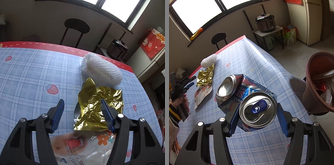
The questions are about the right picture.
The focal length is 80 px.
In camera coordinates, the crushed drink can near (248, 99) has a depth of 103mm.
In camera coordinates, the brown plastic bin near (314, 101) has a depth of 197mm.
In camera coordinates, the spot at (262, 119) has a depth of 91mm.
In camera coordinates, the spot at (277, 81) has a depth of 171mm.
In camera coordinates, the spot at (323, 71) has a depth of 265mm.
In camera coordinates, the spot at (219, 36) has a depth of 772mm.
